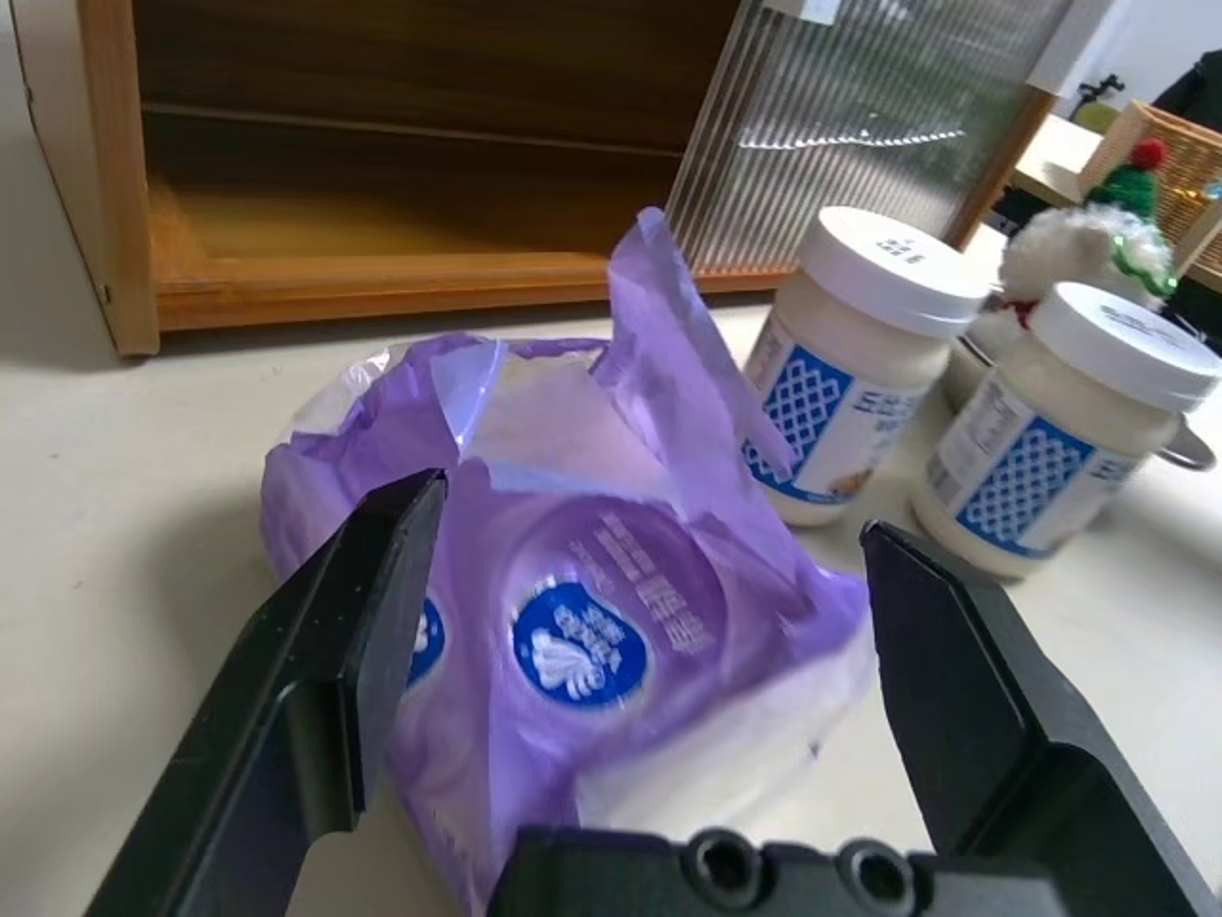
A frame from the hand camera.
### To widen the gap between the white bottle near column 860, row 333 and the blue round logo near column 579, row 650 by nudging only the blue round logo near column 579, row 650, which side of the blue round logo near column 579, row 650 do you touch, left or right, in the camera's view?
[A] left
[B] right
[B]

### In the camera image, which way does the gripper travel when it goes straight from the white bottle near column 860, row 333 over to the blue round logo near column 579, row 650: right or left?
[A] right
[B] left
[B]

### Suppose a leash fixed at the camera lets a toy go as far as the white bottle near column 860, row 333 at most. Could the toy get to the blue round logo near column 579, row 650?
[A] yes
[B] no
[A]

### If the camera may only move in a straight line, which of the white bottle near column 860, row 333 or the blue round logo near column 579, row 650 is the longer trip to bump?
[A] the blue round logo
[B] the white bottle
[B]

